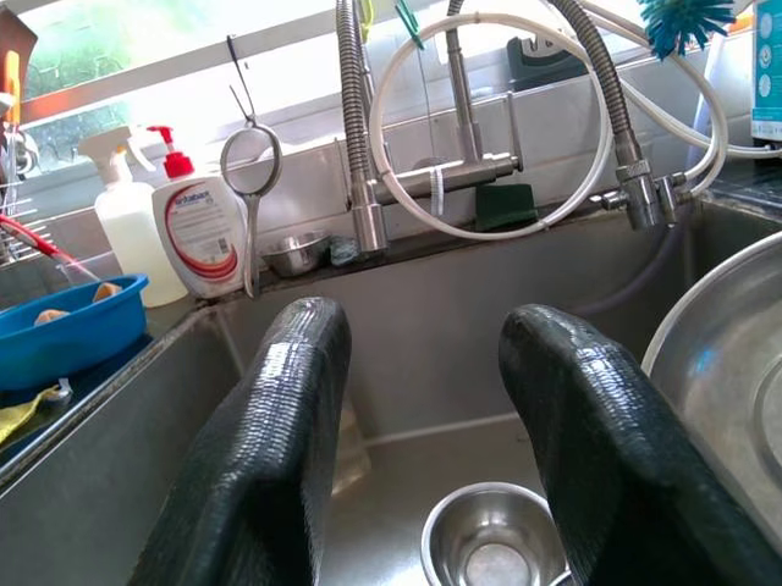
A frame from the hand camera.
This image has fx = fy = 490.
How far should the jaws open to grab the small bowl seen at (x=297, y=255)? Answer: 0.069 meters
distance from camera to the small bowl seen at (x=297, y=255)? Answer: 0.518 meters
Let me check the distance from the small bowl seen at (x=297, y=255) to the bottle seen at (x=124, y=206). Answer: 0.199 meters
